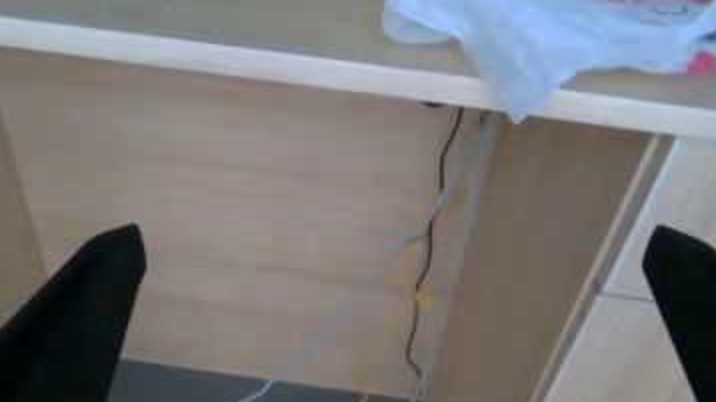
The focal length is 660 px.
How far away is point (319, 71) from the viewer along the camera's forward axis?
399mm

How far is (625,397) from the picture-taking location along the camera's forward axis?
1.804 ft

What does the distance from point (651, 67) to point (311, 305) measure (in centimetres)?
89.2

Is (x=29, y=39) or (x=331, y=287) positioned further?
(x=331, y=287)

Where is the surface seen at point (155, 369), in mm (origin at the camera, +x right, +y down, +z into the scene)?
(-418, 347, 1328)

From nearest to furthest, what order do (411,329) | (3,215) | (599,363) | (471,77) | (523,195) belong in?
(471,77) → (599,363) → (523,195) → (3,215) → (411,329)

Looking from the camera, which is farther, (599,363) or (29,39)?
(599,363)

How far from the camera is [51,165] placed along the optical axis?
1057 mm

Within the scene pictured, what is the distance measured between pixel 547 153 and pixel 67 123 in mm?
719

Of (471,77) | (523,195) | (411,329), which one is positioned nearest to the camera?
(471,77)

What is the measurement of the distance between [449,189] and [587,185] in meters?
0.450

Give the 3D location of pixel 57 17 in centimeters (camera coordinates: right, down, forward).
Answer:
(-18.4, -11.2, 41.4)

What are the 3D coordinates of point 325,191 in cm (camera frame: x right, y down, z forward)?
(-5.1, -1.3, 104.4)

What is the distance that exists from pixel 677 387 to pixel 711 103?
10.23 inches

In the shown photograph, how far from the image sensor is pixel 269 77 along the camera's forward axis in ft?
1.330

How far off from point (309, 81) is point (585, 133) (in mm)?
269

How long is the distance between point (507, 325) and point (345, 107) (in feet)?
1.319

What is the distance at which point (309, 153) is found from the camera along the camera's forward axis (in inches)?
39.67

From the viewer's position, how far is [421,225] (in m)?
1.043

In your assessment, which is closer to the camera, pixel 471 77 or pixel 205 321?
pixel 471 77

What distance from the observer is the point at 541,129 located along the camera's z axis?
70.3cm

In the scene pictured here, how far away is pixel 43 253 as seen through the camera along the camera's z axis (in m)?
1.174

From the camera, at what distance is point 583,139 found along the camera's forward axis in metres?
0.564
